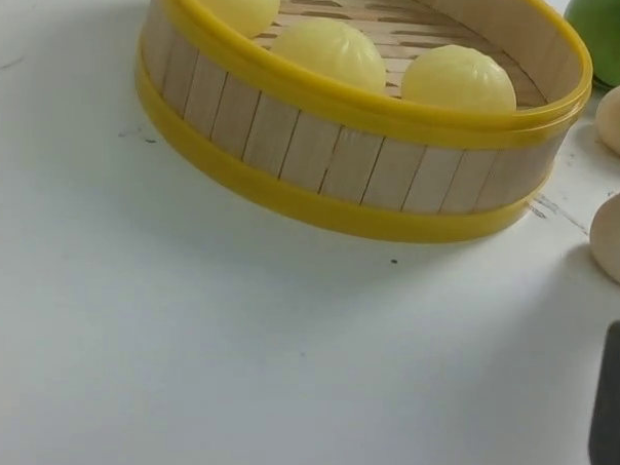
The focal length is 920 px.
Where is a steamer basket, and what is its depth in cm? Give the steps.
Location: (378, 167)
Opposite edges: (150, 7), (561, 144)
Size in pixels = sqrt((561 - 150)**2 + (144 - 7)**2) = 433 px
Physical size ~ 19.9 cm
Depth = focal length * physical size / size in pixels = 920 * 19.9 / 433 = 42.3 cm
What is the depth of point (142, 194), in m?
0.387
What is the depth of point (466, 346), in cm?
36.4
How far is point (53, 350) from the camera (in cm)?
30.7
